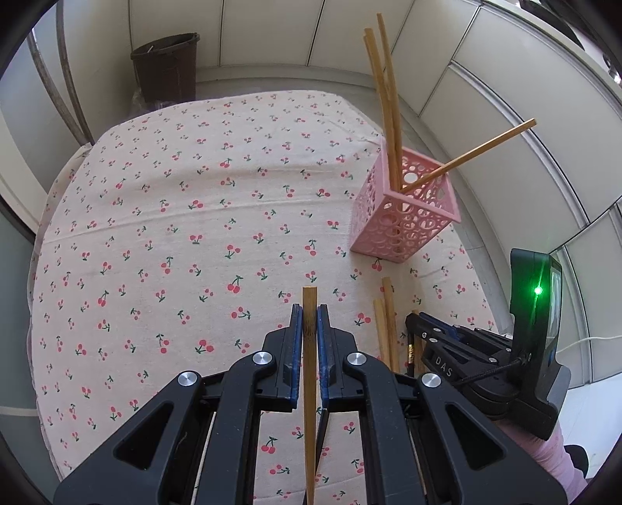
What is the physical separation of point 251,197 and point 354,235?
123mm

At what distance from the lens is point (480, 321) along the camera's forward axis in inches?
9.91

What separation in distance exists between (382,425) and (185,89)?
98.1 centimetres

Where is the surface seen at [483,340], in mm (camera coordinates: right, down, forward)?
(152, 76, 161)

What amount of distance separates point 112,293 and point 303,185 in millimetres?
253

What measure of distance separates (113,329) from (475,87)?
104.3 cm

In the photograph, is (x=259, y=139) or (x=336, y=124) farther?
(x=336, y=124)

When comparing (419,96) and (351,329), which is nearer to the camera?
(351,329)

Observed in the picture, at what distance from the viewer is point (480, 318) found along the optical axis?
0.253 m

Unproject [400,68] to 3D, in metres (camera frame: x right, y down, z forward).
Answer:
(0.423, -0.879, 0.824)

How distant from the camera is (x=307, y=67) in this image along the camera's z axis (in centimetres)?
88.8

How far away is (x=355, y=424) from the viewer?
17.9cm

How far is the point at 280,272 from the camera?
0.232 m

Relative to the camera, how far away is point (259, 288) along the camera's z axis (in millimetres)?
221

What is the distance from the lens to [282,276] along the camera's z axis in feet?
0.759

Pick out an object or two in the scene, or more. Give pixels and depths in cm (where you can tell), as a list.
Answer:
- cherry-print tablecloth [194, 233]: 23.1 cm
- dark brown basket [167, 66]
- pink perforated utensil holder [404, 210]: 18.6 cm

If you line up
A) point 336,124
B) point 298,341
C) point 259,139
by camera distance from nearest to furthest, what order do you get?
point 298,341 < point 259,139 < point 336,124

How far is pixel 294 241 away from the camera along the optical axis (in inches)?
9.87
